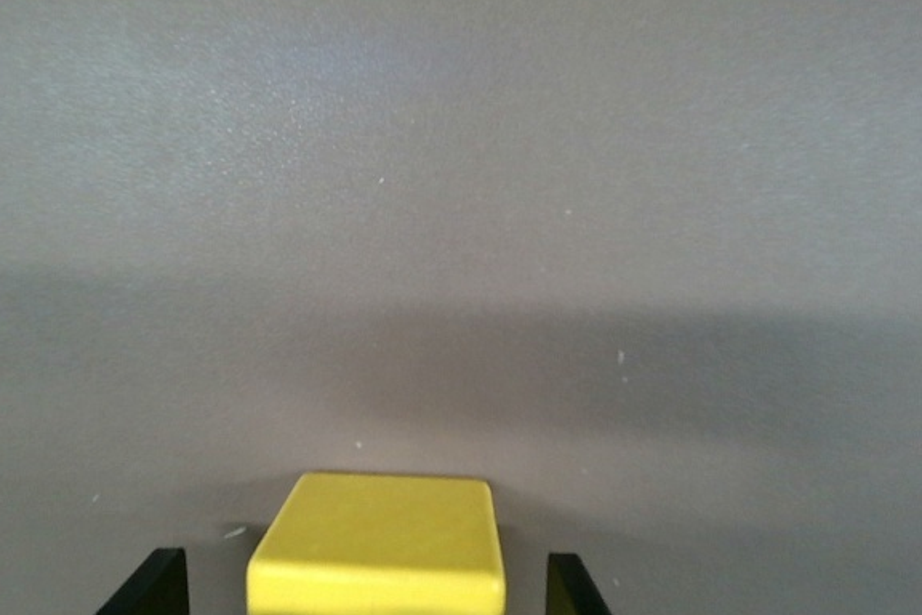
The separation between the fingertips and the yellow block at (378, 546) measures 4.5 cm.
